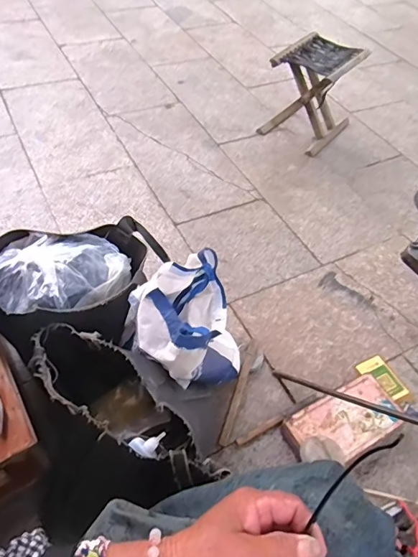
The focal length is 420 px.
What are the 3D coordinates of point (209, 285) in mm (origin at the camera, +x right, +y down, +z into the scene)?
(1, 13, 793)

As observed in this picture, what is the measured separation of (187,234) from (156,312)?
467 millimetres

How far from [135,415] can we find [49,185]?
0.74m

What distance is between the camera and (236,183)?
4.084 feet

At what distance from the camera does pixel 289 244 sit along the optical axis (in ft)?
3.67

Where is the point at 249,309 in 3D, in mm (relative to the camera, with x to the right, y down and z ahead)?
(95, 73, 991)

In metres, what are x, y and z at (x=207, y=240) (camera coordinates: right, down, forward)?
(-0.005, -0.101, 1.105)

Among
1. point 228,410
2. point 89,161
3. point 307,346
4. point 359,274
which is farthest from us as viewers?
point 89,161

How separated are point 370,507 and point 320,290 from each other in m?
0.69

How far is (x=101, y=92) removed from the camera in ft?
4.78

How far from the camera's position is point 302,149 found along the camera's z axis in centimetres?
135.4

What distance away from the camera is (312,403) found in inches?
32.44

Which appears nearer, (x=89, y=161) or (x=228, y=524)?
(x=228, y=524)

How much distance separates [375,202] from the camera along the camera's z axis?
1.24m

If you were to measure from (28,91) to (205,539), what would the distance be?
1517 millimetres

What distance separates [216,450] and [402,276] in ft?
2.12

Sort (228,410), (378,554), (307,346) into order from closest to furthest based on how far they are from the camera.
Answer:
(378,554), (228,410), (307,346)

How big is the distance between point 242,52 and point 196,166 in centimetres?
72.7

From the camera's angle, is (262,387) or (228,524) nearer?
(228,524)

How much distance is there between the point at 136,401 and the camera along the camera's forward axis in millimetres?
709

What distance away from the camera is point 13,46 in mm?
1581

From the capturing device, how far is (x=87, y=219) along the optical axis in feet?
3.63
